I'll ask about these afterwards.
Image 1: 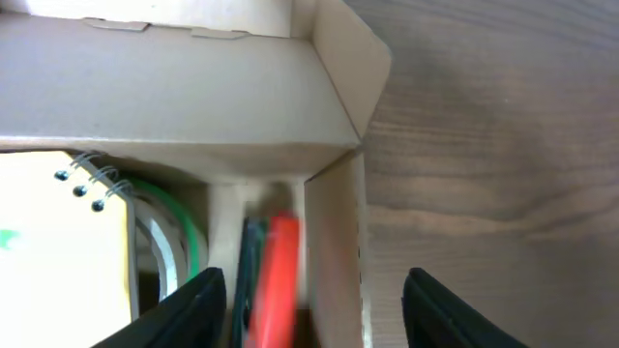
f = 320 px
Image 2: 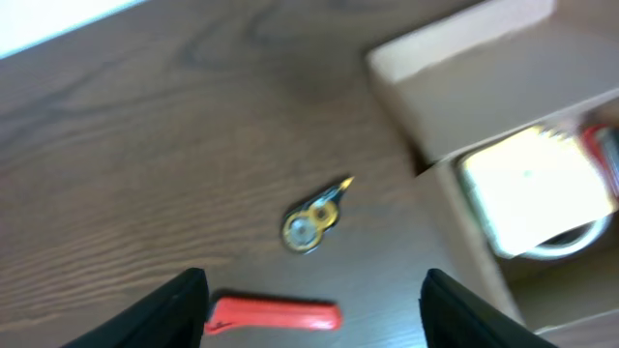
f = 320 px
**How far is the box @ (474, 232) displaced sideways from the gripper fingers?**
right 117 mm

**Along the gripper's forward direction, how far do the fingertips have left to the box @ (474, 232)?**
112 mm

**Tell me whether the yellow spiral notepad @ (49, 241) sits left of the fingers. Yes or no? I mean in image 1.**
yes

